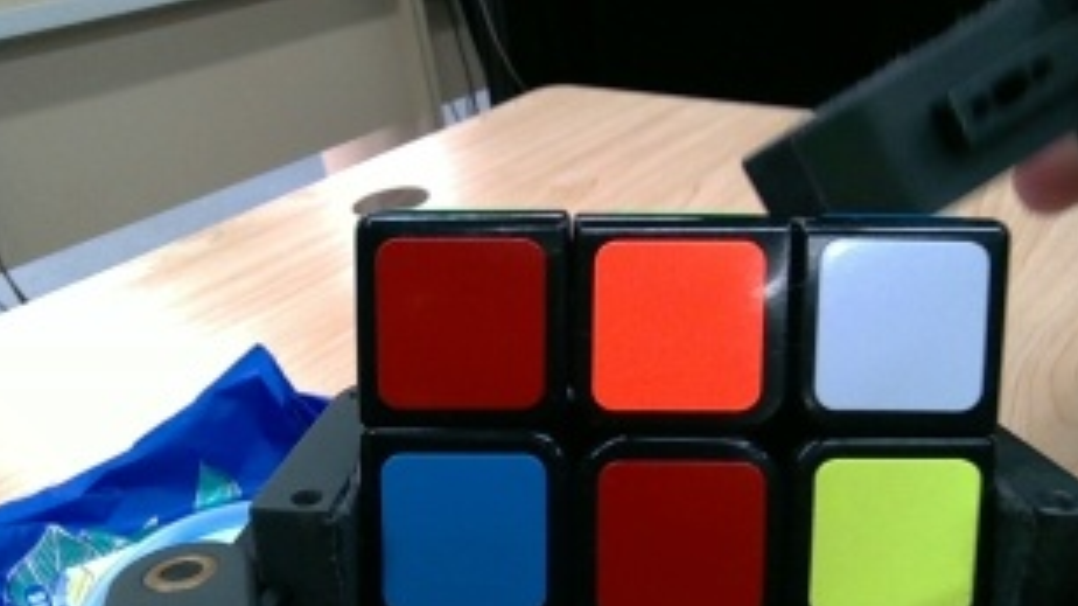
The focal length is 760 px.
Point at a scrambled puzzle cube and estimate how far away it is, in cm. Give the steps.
Location: (680, 394)
Opposite edges: (360, 516), (987, 527)
Size in the image = sqrt((987 - 360)^2 + (527 - 516)^2) = 627 px
True size: about 6.1 cm
Distance from the camera = focal length * true size / size in the image = 760 * 6.1 / 627 = 7.4 cm
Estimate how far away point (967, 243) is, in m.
0.069
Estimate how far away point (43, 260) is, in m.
1.385
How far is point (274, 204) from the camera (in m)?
0.499
